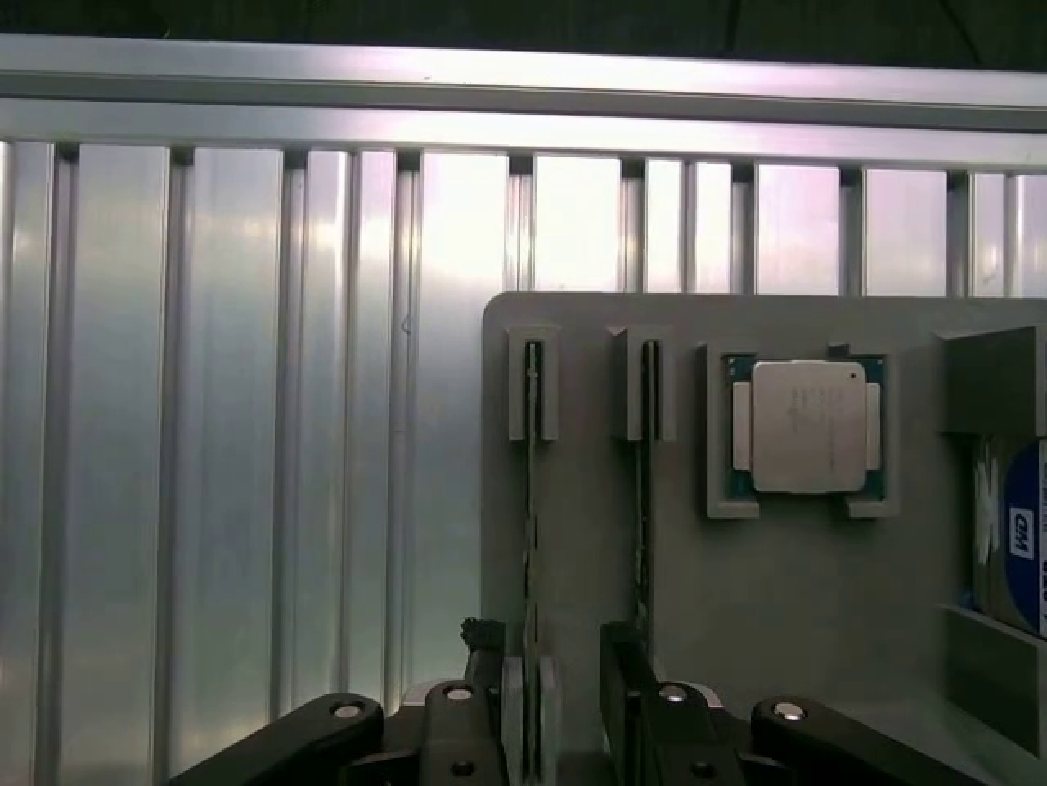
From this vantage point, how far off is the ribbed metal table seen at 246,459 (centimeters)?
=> About 22.3 cm.
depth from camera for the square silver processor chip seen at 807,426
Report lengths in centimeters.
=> About 20.8 cm.
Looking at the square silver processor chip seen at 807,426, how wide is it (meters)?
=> About 0.038 m.
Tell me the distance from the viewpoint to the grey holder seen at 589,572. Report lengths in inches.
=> About 8.6 in.
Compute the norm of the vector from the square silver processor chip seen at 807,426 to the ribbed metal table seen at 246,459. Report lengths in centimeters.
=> About 18.9 cm.
